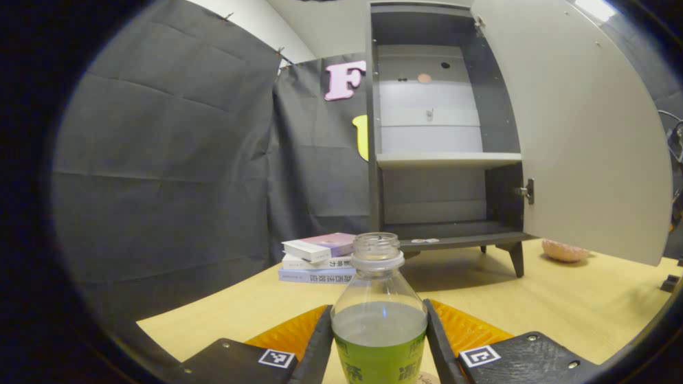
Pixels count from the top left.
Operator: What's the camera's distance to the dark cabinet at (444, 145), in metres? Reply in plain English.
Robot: Roughly 0.663 metres from the viewpoint.
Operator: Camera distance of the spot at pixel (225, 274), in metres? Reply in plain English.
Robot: Roughly 0.834 metres.
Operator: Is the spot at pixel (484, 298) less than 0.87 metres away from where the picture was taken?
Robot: Yes
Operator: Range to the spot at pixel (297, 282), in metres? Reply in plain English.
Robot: Depth: 0.549 metres.
